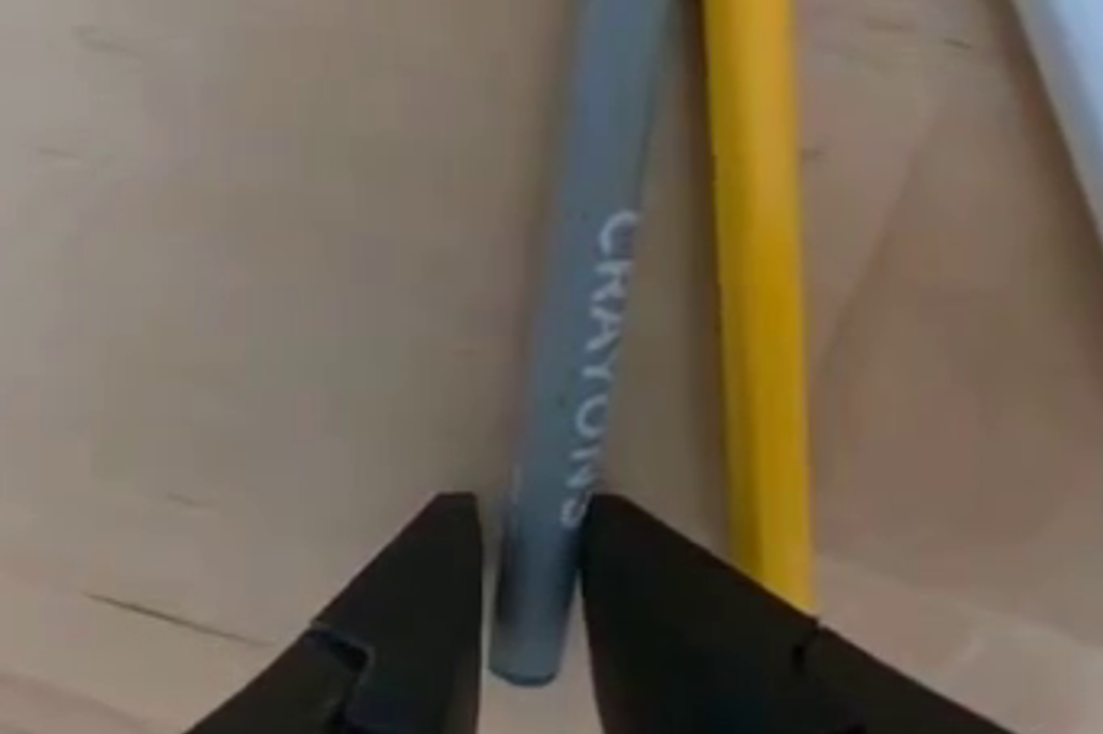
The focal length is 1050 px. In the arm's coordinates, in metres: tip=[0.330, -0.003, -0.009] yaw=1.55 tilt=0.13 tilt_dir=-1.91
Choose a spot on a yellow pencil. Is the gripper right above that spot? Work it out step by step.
Yellow pencil: at (752, 221)
Going straight down, the gripper lands at: (546, 532)
Gap right in the image ≈ 0.017 m
Gap up in the image ≈ 0.034 m
Image right, in the arm's axes = (cos(yaw), sin(yaw)) = (cos(1.55), sin(1.55)) = (0.021, 1.000)
Image up, in the arm's axes = (-sin(yaw), cos(yaw)) = (-1.000, 0.021)
Move = gap right × image right + gap up × image up = 0.017 × (0.021, 1.000) + 0.034 × (-1.000, 0.021) = (-0.034, 0.018) m
Target = tip + move = (0.330, -0.003) + (-0.034, 0.018) = (0.296, 0.015) m
Distance to move = √((-0.034)² + 0.018²) = 0.038 m
Lined up (within 0.02 m)? 0.038 ≥ 0.02, so no
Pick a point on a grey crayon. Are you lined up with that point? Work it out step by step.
Grey crayon: at (590, 321)
Going straight down, the gripper lands at: (546, 532)
Gap right in the image ≈ 0.003 m
Gap up in the image ≈ 0.025 m
Image right, in the arm's axes = (cos(yaw), sin(yaw)) = (cos(1.55), sin(1.55)) = (0.021, 1.000)
Image up, in the arm's axes = (-sin(yaw), cos(yaw)) = (-1.000, 0.021)
Move = gap right × image right + gap up × image up = 0.003 × (0.021, 1.000) + 0.025 × (-1.000, 0.021) = (-0.025, 0.004) m
Target = tip + move = (0.330, -0.003) + (-0.025, 0.004) = (0.305, 0.001) m
Distance to move = √((-0.025)² + 0.004²) = 0.025 m
Lined up (within 0.02 m)? 0.025 ≥ 0.02, so no
